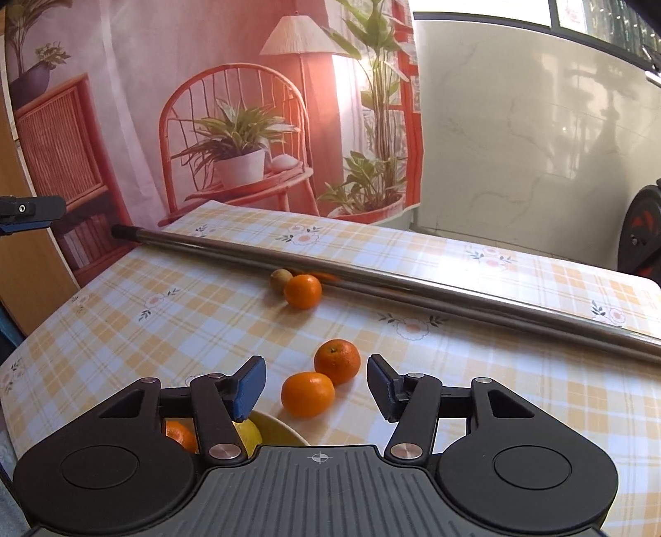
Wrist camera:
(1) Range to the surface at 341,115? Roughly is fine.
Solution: ~82cm
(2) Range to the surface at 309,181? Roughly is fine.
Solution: ~88cm
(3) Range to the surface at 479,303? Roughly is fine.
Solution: ~26cm
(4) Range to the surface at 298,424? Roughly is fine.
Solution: ~22cm
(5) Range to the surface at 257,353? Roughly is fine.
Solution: ~29cm
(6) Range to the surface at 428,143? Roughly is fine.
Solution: ~112cm
